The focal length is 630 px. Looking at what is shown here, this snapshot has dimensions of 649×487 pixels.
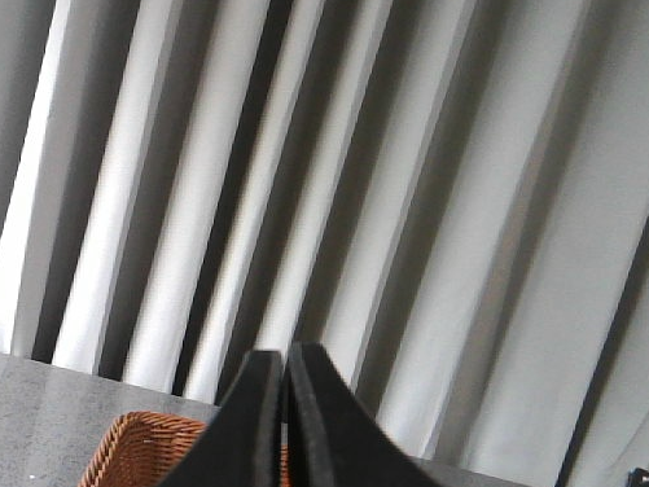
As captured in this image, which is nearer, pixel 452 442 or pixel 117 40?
pixel 117 40

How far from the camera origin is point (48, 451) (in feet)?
1.974

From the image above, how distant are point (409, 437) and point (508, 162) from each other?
375 mm

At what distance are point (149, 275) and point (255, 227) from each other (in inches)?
6.21

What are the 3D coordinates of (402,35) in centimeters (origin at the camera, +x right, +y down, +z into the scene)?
(9.5, -25.5, 78.1)

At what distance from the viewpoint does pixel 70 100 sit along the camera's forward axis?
755mm

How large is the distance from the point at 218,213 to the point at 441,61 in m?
0.331

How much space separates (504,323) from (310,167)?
332 millimetres

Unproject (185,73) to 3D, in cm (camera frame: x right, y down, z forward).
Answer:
(-17.4, -21.3, 78.5)

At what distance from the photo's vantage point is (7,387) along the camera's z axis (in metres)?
0.697

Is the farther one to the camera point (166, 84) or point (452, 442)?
point (452, 442)

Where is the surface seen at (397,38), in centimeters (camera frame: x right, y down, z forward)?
(8.9, -25.3, 78.3)

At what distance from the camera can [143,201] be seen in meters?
0.794

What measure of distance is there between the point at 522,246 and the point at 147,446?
1.750ft

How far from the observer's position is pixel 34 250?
0.773m

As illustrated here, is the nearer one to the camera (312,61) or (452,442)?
(312,61)

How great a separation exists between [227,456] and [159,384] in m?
0.788

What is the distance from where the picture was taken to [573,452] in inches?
34.38

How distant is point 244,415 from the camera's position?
3.48 inches

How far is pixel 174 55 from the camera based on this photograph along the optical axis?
761 millimetres

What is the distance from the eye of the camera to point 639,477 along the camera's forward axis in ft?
1.443
